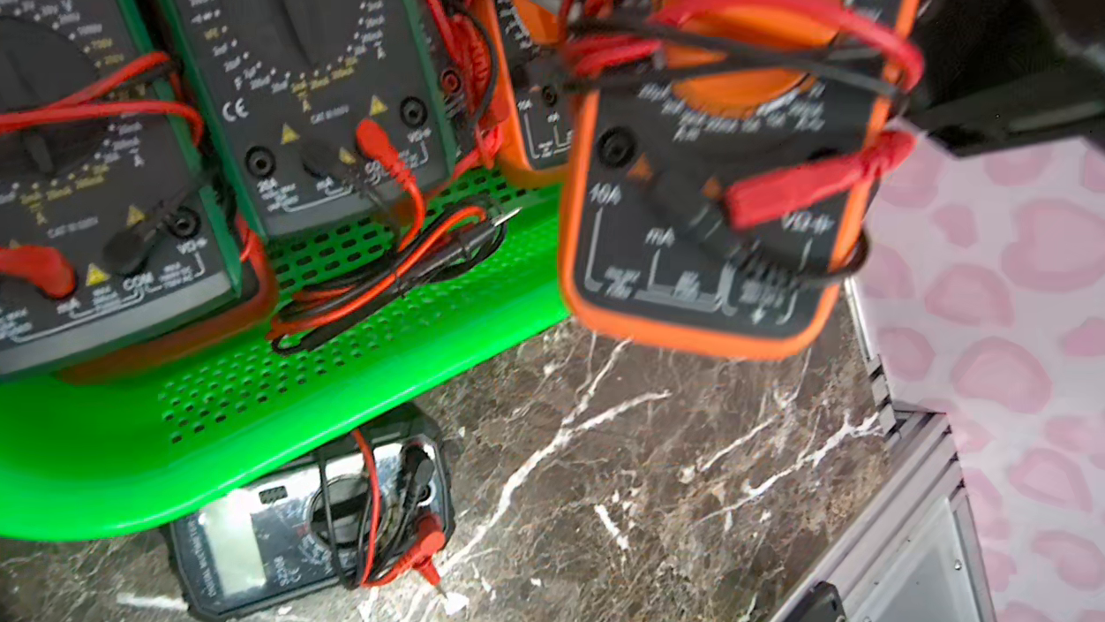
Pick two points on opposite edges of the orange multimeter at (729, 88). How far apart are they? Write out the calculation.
Real size ~ 6.5 cm
Endpoints: (612, 71), (888, 112)
Size in pixels = sqrt((888 - 612)**2 + (112 - 71)**2) = 279 px
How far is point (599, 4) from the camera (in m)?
0.151
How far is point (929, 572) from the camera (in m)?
0.570
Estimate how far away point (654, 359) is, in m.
0.396
